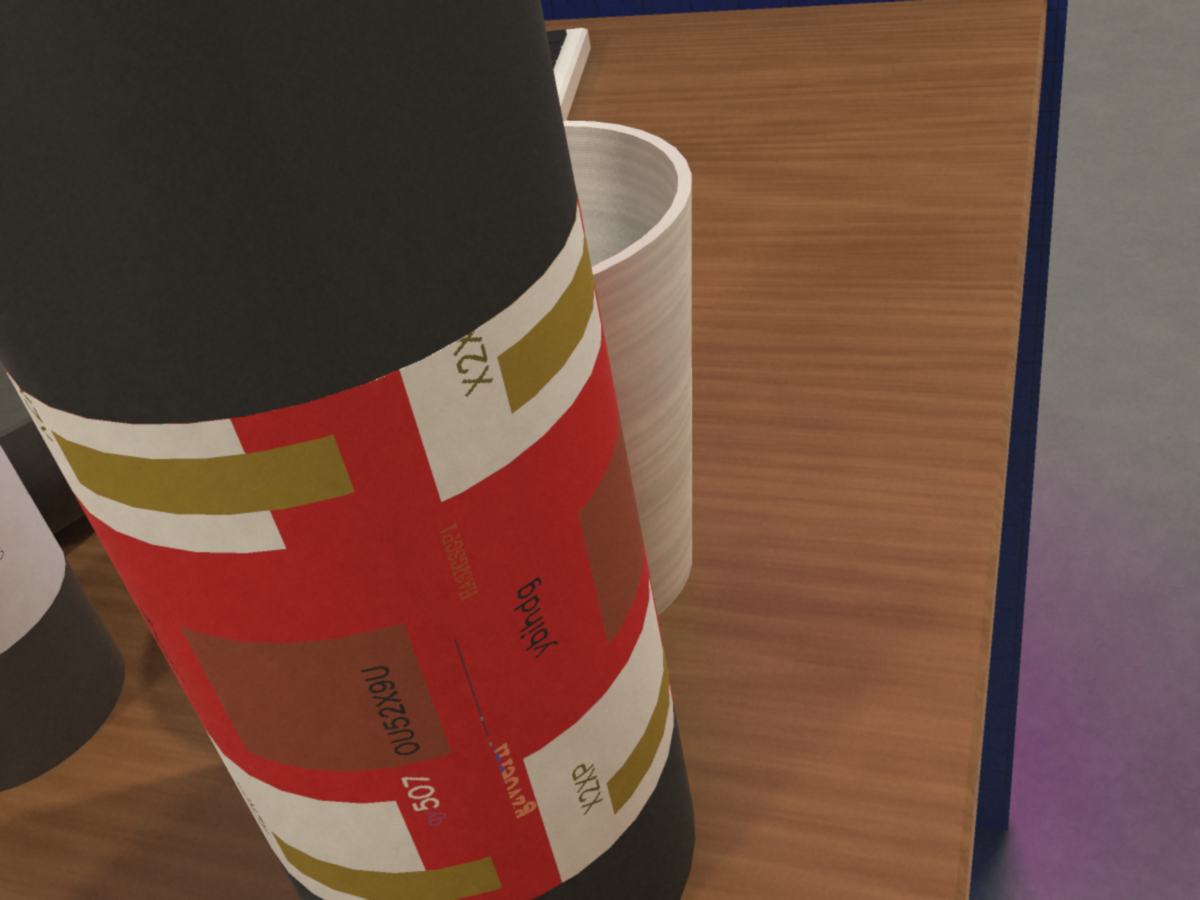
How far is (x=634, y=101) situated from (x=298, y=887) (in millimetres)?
450

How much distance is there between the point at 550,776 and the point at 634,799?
0.094 ft

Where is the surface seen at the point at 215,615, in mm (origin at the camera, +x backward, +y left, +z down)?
(-178, 55, 24)

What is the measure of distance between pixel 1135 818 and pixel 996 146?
758 mm

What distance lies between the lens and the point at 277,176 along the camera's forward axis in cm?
13.6

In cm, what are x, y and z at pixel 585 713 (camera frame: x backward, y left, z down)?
(-20.9, 0.2, 4.5)

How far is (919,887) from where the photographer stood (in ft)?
0.842

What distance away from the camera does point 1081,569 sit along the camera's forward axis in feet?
4.200

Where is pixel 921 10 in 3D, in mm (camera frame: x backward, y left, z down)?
(-634, -165, -226)

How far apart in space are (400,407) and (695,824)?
6.16 inches

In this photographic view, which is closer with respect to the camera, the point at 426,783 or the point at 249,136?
the point at 249,136

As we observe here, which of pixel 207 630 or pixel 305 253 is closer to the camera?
pixel 305 253

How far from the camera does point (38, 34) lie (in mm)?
123

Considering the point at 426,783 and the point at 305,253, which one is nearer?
the point at 305,253

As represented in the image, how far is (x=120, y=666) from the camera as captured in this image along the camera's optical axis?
13.50 inches

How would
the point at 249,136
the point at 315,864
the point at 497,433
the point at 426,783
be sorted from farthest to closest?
1. the point at 315,864
2. the point at 426,783
3. the point at 497,433
4. the point at 249,136

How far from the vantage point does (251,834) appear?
29.5 centimetres

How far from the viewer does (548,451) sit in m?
0.179

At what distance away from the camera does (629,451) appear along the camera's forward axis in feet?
0.935

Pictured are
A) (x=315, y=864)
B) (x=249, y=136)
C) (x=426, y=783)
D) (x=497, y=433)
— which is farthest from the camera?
(x=315, y=864)

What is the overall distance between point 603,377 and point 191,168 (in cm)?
7.8

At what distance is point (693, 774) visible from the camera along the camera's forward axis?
288 mm

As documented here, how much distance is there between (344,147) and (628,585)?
100 mm
